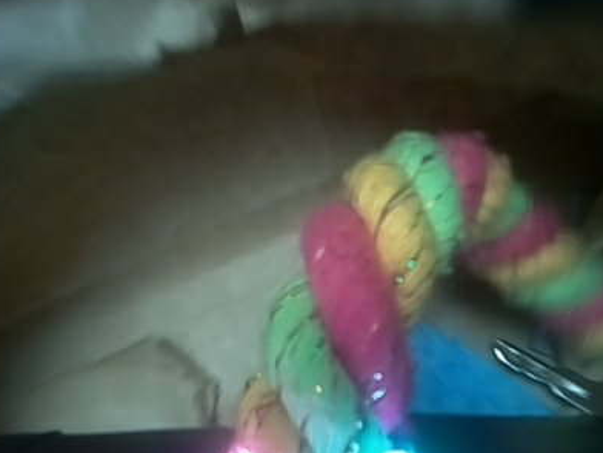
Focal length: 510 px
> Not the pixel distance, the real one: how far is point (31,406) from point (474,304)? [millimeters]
~139 millimeters
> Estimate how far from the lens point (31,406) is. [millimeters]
~150 millimeters
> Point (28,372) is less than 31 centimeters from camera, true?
Yes
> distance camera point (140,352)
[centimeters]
~15.0 centimeters
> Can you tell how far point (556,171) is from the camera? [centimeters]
~15.2 centimeters
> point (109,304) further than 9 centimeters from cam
Yes
